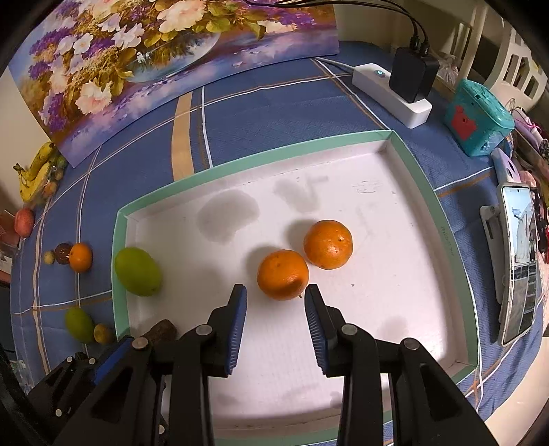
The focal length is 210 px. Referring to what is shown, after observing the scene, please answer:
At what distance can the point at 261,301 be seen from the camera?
0.153m

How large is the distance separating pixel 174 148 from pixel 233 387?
0.842ft

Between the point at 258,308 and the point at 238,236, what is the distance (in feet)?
0.202

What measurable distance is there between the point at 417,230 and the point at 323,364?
0.484 feet

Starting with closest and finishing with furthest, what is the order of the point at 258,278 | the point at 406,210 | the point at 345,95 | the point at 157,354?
the point at 157,354 → the point at 258,278 → the point at 406,210 → the point at 345,95

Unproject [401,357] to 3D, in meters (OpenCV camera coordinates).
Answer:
(0.047, 0.048, 0.055)

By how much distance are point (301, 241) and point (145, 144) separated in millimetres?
255

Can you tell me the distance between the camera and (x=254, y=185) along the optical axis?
19.2 cm

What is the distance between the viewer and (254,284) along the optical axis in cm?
15.9

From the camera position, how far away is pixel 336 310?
8.6 cm

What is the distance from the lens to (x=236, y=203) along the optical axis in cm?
18.8

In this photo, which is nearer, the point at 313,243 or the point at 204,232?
the point at 313,243

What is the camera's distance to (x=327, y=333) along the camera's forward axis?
7.2 centimetres

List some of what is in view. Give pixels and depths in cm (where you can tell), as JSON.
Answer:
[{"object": "teal box", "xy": [478, 117]}, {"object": "power strip", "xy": [392, 95], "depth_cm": 19.4}, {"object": "phone", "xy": [519, 260]}]

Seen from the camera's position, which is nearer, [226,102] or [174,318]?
[174,318]

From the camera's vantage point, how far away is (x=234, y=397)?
12.5 centimetres

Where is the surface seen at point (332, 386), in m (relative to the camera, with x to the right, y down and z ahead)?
(0.044, 0.122, 0.120)

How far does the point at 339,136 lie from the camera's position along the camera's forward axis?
168mm
